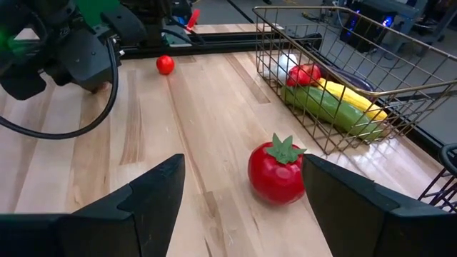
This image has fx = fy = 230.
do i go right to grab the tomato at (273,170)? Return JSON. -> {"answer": true}
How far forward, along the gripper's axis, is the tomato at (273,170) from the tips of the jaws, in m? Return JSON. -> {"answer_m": 0.104}
